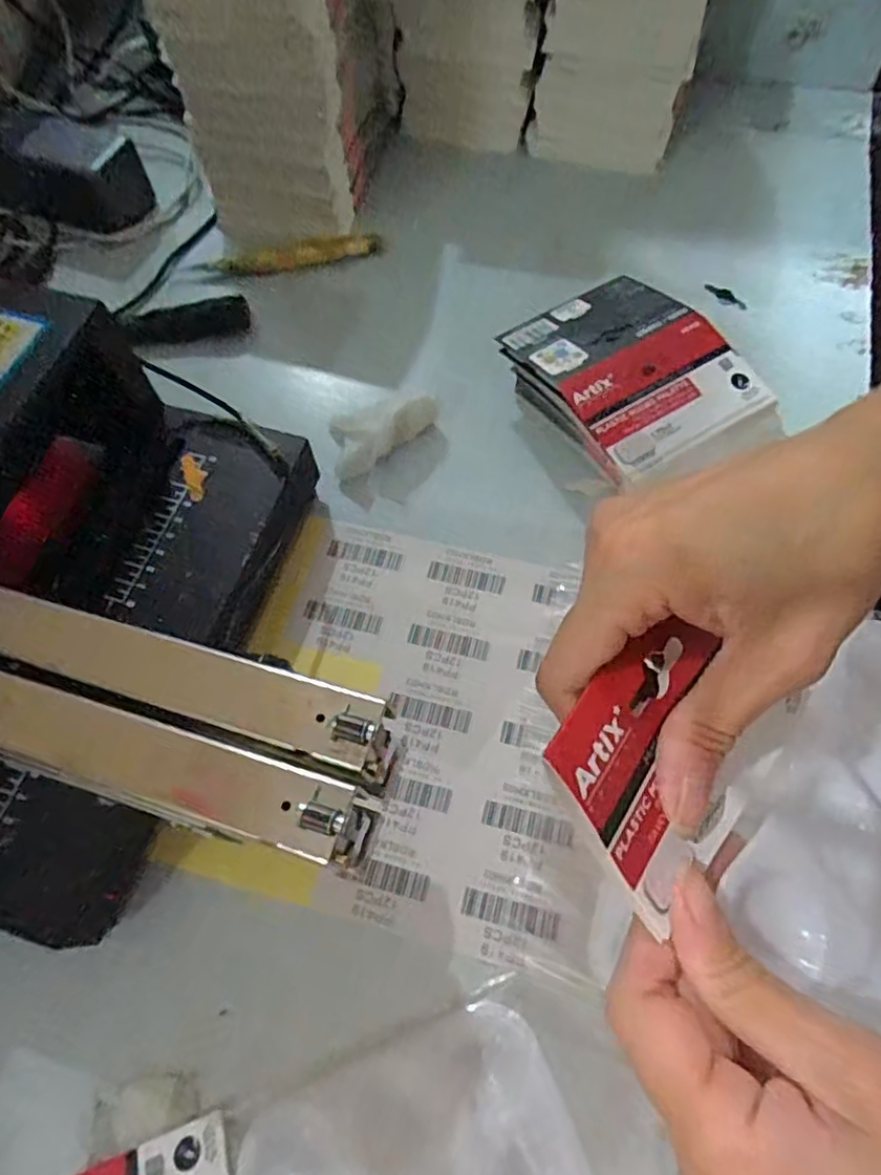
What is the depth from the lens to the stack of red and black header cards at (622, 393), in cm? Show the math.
Edge pixels: (497, 337), (782, 433)
Real size across the line of sight ≈ 18.1 cm
Size in pixels = √((782 - 497)² + (433 - 337)²) = 301 px
Focal length ≈ 670 px
Distance = focal length · real size / size in pixels = 670 · 18.1 / 301 = 40.3 cm
